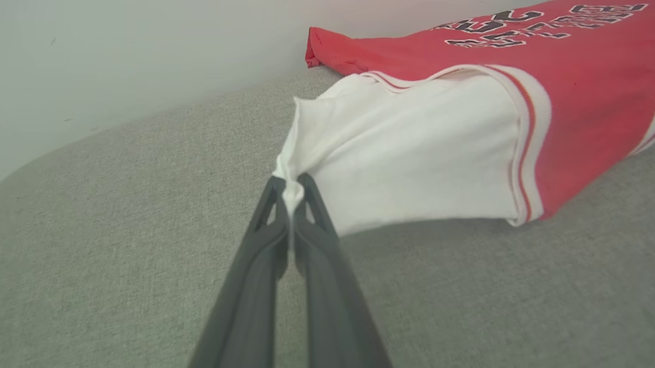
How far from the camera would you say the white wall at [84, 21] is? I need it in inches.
13.1 inches.
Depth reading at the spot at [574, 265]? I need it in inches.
6.2 inches.
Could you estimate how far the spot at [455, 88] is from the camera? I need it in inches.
5.4 inches.
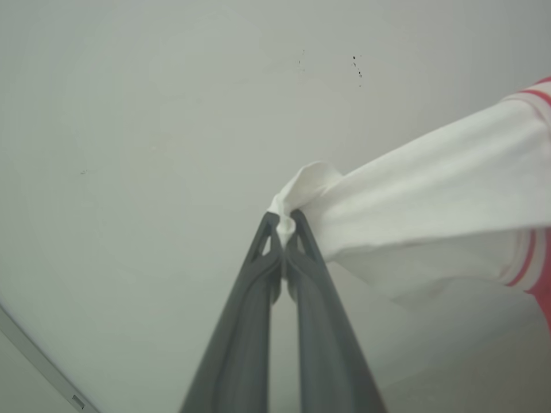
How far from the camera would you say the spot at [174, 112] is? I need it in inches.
18.7 inches.
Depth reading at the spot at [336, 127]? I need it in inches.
18.7 inches.
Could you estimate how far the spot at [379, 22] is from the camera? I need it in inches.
16.7 inches.
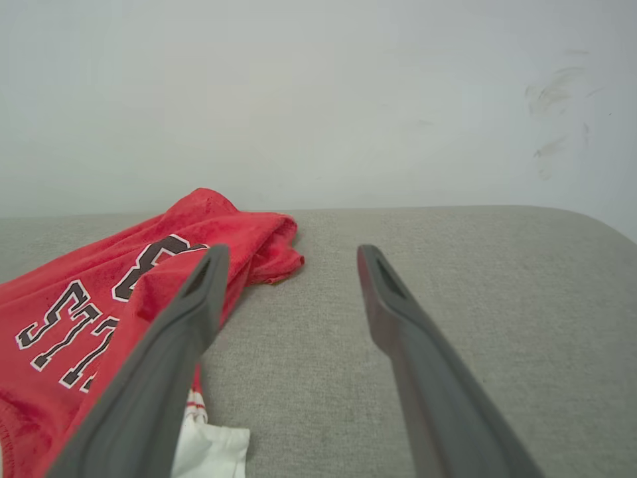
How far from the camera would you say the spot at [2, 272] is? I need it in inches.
12.7 inches.
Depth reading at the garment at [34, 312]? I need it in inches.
10.1 inches.
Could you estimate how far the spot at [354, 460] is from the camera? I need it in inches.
7.2 inches.
